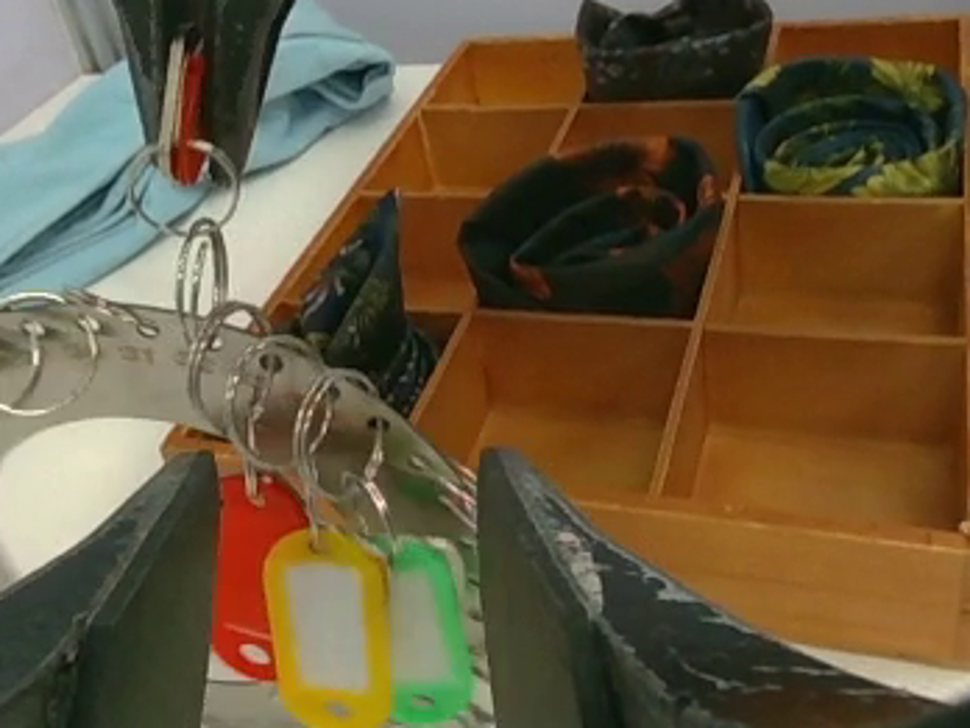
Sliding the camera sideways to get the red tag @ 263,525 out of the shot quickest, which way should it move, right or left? right
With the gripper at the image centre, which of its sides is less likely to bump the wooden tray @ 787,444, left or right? left
